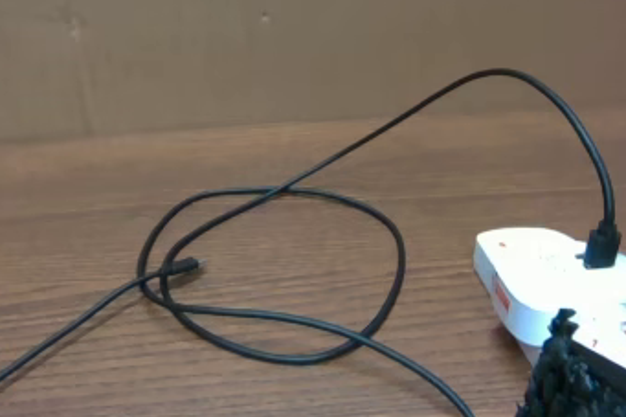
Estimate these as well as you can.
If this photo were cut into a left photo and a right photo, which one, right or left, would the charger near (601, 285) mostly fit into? right
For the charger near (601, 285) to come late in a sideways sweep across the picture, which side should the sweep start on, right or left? left
